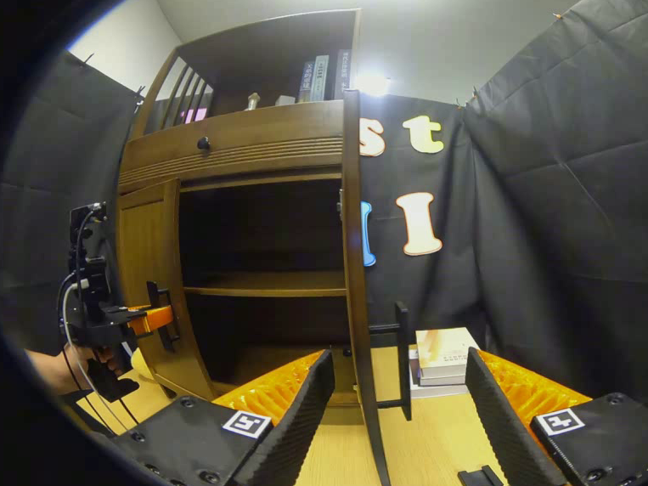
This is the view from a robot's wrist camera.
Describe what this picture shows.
A wide-angle view past a gripper's black and orange jaws shows a dark wooden cabinet with its doors open, while a hand at the left holds another gripper near one door's handle, with black cloth hung behind.

Camera distance of the shoe cabinet at pixel 236,148 in cm? Roughly is fine.
approx. 45 cm

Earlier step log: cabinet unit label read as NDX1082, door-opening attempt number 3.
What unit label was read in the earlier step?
NDX1082

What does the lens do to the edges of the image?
Fisheye distortion, with dark corners on the left

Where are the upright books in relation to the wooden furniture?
They stand in the open space at the top of the cabinet, above the drawer.

